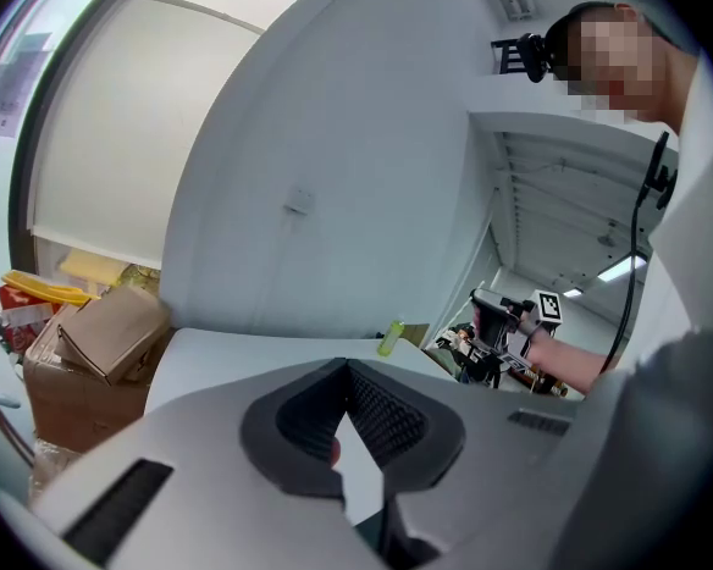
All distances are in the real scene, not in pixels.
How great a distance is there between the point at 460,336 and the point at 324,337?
3910 millimetres

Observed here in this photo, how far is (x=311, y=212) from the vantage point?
2.026 feet

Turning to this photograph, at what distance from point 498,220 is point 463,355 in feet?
7.853

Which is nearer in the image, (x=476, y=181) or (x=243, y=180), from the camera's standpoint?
(x=243, y=180)

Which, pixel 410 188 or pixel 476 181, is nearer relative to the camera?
pixel 410 188

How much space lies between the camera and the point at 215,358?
41.7 cm

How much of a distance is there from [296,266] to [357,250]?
0.293 m

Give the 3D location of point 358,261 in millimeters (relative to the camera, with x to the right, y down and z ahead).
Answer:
(9, -110, 863)

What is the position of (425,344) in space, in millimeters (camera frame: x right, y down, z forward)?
(824, 717, 2104)

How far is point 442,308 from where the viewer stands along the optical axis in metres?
1.968

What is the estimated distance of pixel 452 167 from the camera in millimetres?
1025

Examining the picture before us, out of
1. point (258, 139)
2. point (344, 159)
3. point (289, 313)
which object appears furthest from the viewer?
point (289, 313)

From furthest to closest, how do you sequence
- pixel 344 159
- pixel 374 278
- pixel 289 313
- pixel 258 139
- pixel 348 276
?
pixel 374 278
pixel 348 276
pixel 289 313
pixel 344 159
pixel 258 139

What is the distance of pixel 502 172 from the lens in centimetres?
144.0

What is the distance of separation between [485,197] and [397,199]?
4.786 feet

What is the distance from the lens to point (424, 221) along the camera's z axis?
3.482 feet

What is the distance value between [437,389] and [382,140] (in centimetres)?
86.7

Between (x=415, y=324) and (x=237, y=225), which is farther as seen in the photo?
(x=415, y=324)

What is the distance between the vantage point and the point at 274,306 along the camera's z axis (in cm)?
68.9

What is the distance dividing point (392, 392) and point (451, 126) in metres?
1.411

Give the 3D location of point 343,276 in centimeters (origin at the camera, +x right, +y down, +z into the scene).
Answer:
(-5.9, -4.0, 84.9)

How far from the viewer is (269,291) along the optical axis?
25.45 inches

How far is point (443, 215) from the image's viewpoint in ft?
3.873
